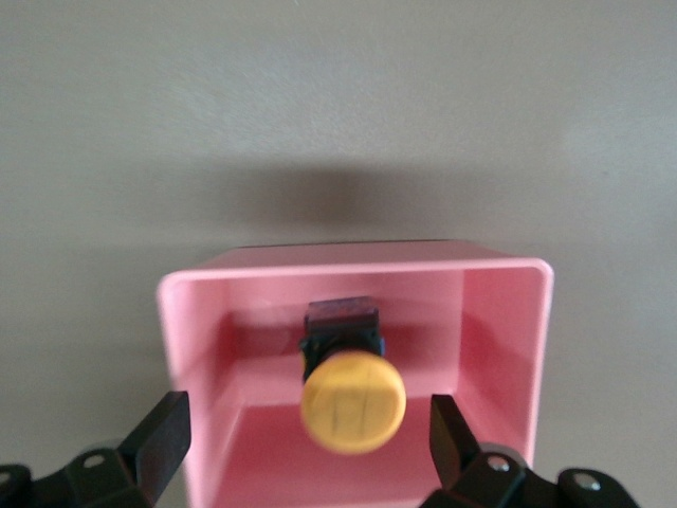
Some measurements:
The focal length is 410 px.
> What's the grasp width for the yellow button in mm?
39 millimetres
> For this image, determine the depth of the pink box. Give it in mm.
228 millimetres
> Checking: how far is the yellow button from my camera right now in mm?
150 millimetres
